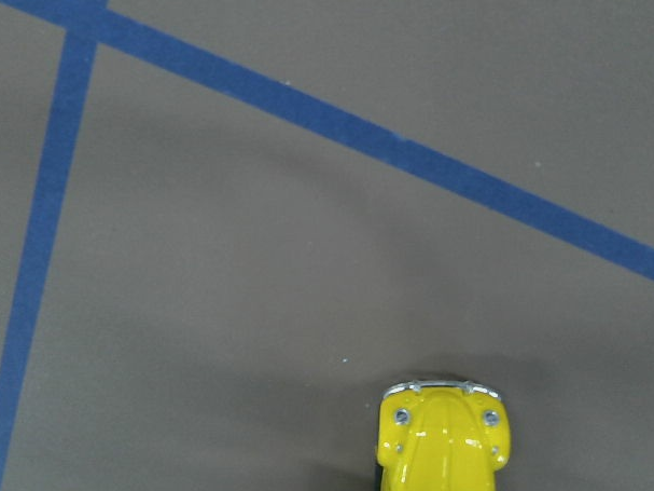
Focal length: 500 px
Question: i need the depth for the surface at (153, 9)
[inches]
Answer: 5.9 in

Question: what is distance of the surface at (542, 64) to the camera
[inches]
Answer: 6.0 in

Question: how about the surface at (178, 147), is it farther than 4 in from the camera
Answer: yep

Question: i need the depth for the surface at (439, 105)
[inches]
Answer: 6.2 in

Question: Give me the depth of the surface at (609, 378). [inches]
Answer: 7.5 in

